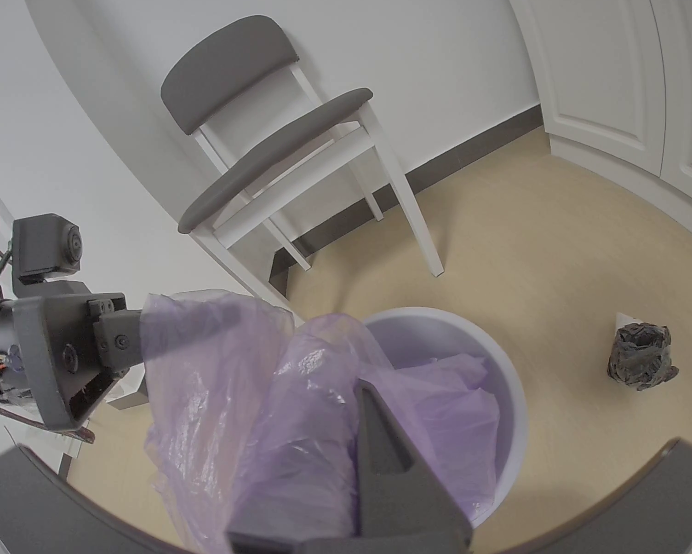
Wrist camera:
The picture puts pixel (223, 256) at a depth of 39.6 cm.
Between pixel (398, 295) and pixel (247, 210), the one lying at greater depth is pixel (398, 295).
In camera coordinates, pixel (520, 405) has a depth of 14.0 cm.
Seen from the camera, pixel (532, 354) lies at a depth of 33.7 cm.
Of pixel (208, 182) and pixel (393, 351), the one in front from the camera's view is pixel (393, 351).
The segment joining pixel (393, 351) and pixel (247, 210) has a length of 31.2 cm.
